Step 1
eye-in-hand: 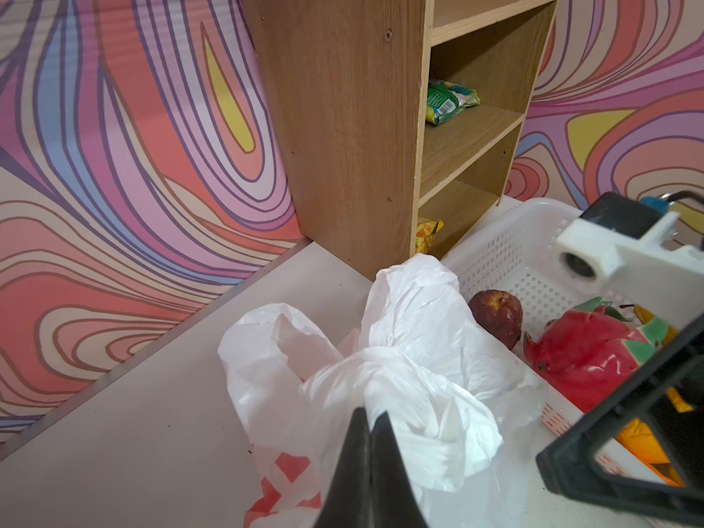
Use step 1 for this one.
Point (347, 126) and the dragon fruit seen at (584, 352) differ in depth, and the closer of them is the dragon fruit seen at (584, 352).
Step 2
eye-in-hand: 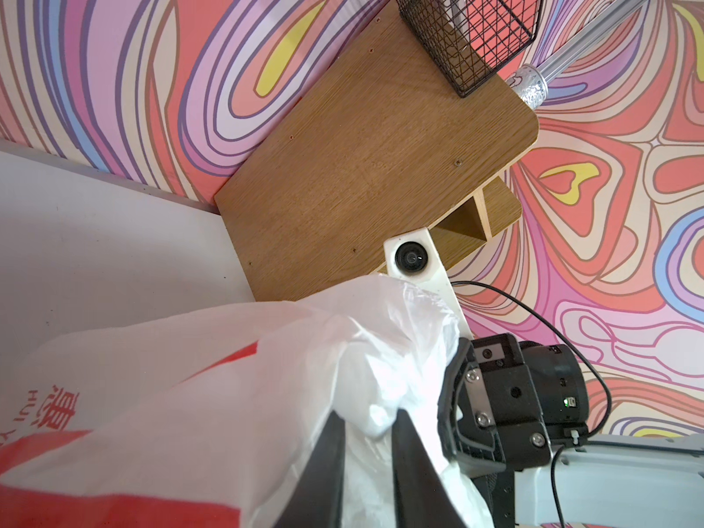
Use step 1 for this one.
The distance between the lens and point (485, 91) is 499 millimetres.
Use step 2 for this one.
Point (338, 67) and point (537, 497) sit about 493 millimetres from each other.
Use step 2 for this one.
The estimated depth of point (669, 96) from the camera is 544 millimetres.
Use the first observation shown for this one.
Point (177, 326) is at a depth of 491 millimetres.
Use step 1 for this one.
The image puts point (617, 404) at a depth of 108 millimetres.
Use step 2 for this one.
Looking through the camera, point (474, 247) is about 592 millimetres away.
